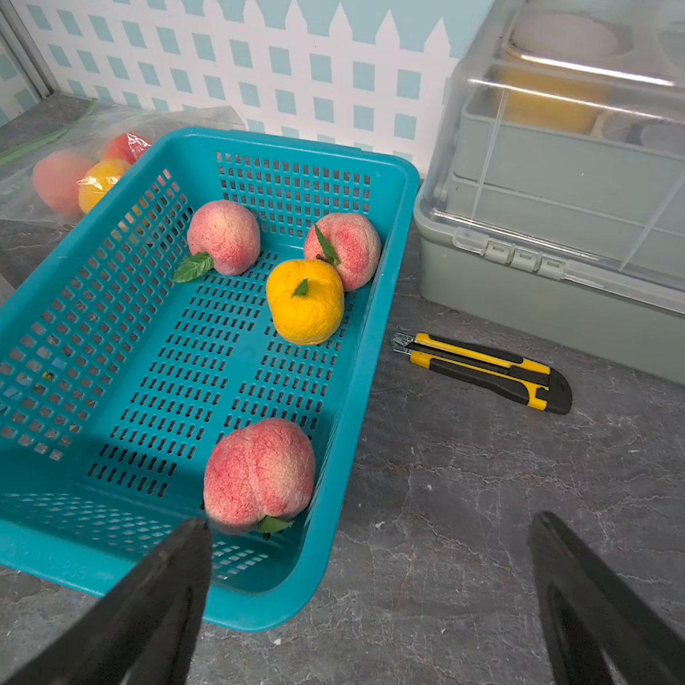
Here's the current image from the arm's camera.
Q1. Give the lateral move that would center the gripper on the blue basket seen at (42, 460). Give it in millimeters.
A1. 248 mm to the left

Q2. Depth to the blue basket seen at (42, 460), please. Give it in millimeters.
A2. 290 mm

